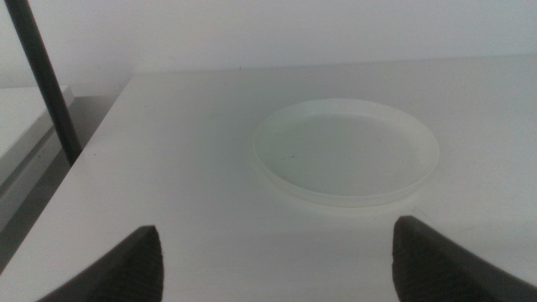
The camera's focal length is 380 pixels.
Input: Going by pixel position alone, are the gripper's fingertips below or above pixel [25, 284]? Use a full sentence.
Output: The gripper's fingertips appear above pixel [25, 284] in the picture.
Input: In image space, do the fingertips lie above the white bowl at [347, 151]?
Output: No.
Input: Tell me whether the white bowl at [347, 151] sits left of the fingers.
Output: no
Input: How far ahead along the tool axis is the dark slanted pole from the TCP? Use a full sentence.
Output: Projected onto the approach axis, the distance from the fingertips to the dark slanted pole comes to 30.9 cm.
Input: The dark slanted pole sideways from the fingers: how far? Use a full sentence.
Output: Taken left-right from the claw, the dark slanted pole is located 23.9 cm to the left.
